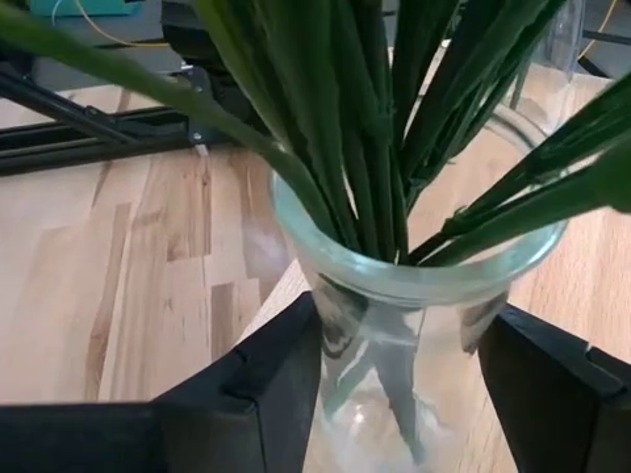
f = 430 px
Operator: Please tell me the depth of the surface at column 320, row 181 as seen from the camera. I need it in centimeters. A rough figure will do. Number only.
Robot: 7
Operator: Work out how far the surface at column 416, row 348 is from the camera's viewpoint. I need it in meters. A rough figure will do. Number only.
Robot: 0.09
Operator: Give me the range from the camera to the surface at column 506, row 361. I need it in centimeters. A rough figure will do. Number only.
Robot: 8
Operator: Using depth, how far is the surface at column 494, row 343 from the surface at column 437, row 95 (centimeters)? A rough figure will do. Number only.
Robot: 5
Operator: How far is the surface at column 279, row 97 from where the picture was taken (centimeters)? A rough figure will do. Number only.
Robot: 6
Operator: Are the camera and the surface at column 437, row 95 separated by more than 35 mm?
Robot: Yes
